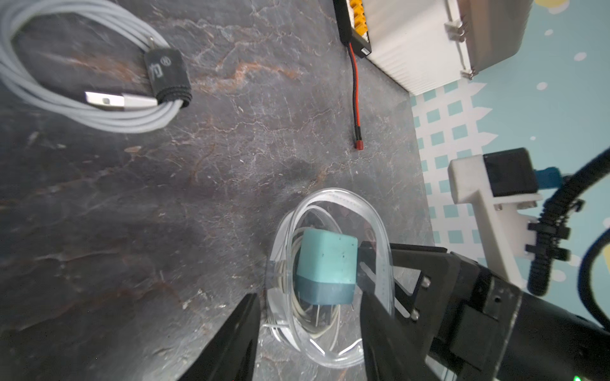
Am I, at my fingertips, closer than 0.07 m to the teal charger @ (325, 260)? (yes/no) yes
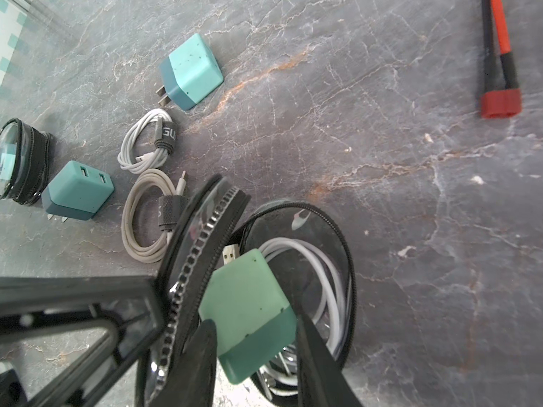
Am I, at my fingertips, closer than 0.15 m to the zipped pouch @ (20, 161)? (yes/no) no
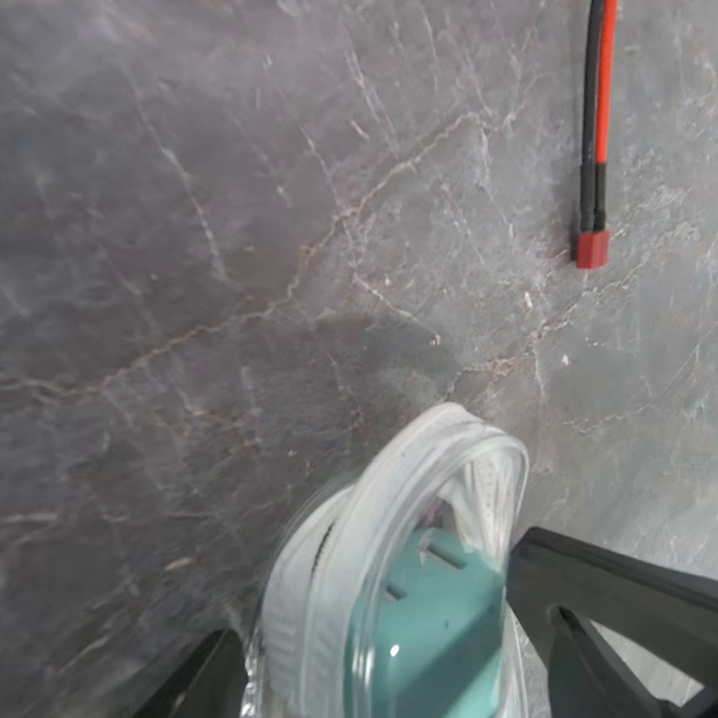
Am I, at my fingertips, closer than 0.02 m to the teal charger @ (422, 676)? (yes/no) yes
